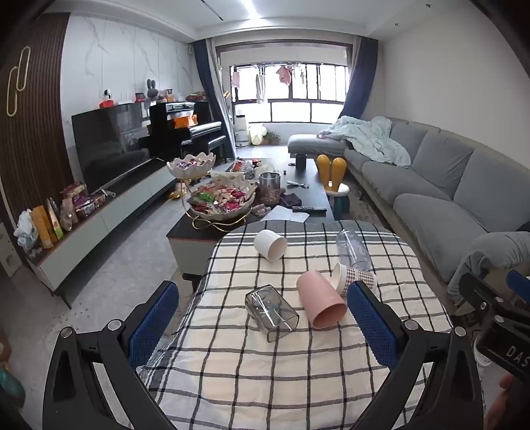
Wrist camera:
> 6 cm wide hole, the white cup @ (269,244) pass or not
(yes/no)
no
> The checked cloth @ (218,373) — depth in centimetres? Round it.
The camera is separated from the checked cloth @ (218,373) by 27 cm.
> How far are the checked cloth @ (218,373) and the white cup @ (269,244) from each other in centimetres? Round it.
distance from the checked cloth @ (218,373) to the white cup @ (269,244) is roughly 31 cm
> Where along the depth axis is the pink cup @ (324,306), counting from the camera in centimetres? Round it.
The distance from the camera to the pink cup @ (324,306) is 31 cm.
> Camera-to-white cup @ (269,244) range in centimetres? Round it.
The z-distance from the camera to the white cup @ (269,244) is 48 cm.
